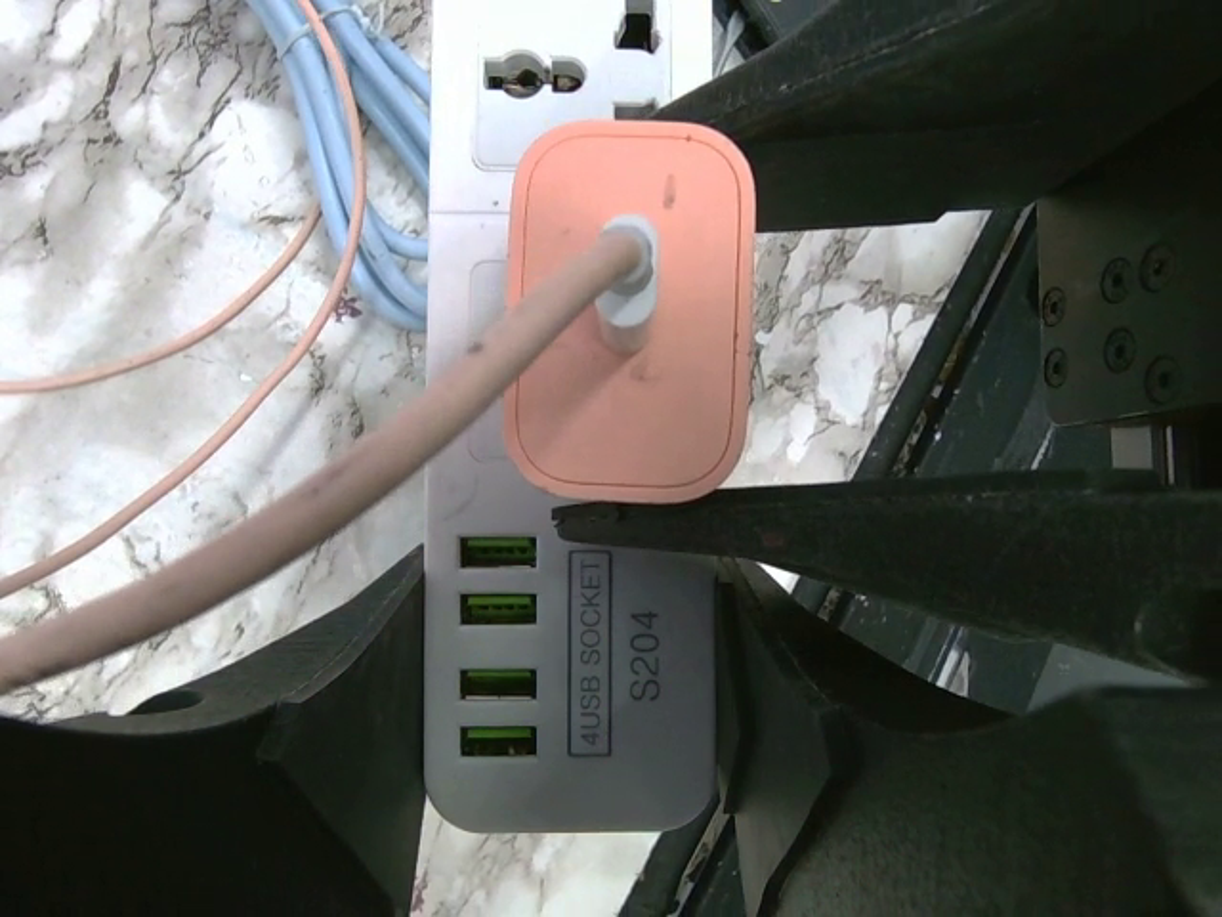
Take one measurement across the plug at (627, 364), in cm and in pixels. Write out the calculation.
Real size ≈ 4.2 cm
Edge pixels: (624, 501), (635, 123)
Size in the image = sqrt((635 - 624)^2 + (501 - 123)^2) = 378 px
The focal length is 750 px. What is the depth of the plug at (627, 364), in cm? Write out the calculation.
Depth = focal length * real size / size in the image = 750 * 4.2 / 378 = 8.3 cm
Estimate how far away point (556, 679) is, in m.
0.121
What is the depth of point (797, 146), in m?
0.096
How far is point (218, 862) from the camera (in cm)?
6.4
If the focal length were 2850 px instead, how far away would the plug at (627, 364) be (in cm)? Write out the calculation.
Depth = focal length * real size / size in the image = 2850 * 4.2 / 378 = 31.7 cm
